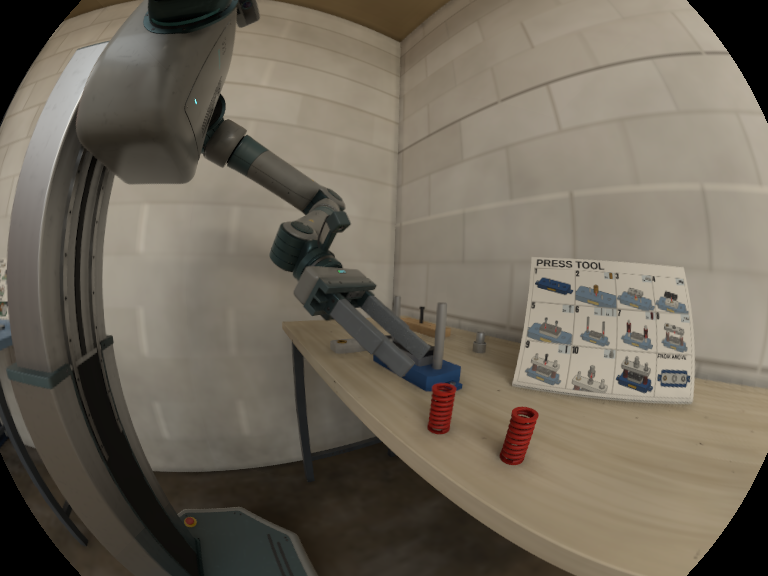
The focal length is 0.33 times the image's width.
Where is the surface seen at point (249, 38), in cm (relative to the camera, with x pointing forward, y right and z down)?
(77.4, -77.0, -142.8)

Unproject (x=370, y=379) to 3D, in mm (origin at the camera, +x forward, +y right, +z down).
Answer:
(471, -26, 179)

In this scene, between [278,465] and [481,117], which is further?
[278,465]

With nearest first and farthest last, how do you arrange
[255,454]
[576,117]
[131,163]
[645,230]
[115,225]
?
[131,163]
[645,230]
[576,117]
[115,225]
[255,454]

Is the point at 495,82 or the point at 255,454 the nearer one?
the point at 495,82

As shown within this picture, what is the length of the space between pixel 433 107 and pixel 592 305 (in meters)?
1.223

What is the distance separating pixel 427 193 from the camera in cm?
115.9

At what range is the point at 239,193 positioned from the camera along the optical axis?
0.936 metres

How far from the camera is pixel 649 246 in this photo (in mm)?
389

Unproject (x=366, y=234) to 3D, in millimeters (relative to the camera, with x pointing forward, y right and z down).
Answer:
(1295, -92, -280)

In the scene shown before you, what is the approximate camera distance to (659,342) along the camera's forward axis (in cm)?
27.0

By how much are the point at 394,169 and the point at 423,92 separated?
52.0 cm

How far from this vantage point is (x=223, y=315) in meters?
0.941

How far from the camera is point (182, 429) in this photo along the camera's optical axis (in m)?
0.807

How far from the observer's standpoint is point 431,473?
0.226m

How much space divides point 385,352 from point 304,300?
121 millimetres

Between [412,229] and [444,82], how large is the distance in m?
0.851

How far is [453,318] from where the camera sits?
3.365 feet

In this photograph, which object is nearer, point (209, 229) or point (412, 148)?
point (209, 229)

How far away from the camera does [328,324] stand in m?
0.975

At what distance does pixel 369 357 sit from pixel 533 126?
0.940m

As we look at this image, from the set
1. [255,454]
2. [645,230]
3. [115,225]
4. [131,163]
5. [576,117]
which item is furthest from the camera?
[255,454]

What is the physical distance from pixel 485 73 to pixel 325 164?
90.4 centimetres
